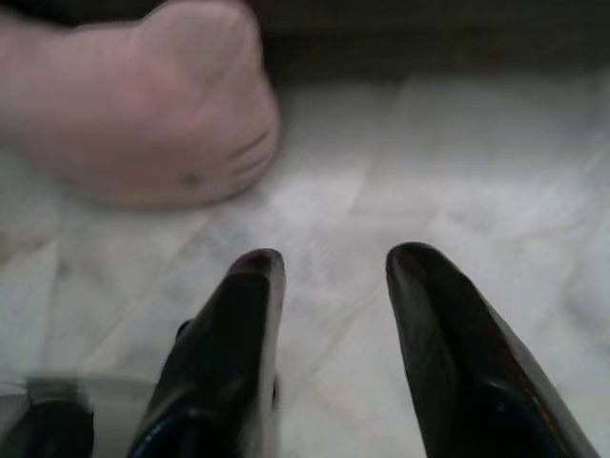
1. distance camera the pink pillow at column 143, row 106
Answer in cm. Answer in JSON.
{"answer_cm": 49.0}
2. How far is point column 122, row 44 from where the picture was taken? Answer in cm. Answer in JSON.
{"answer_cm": 45.4}
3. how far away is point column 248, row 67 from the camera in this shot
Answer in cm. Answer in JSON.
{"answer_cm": 51.2}
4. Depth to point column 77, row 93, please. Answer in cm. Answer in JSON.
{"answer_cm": 47.5}
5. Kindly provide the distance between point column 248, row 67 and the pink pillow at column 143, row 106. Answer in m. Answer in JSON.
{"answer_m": 0.144}
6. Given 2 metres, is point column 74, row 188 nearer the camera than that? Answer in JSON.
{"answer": true}
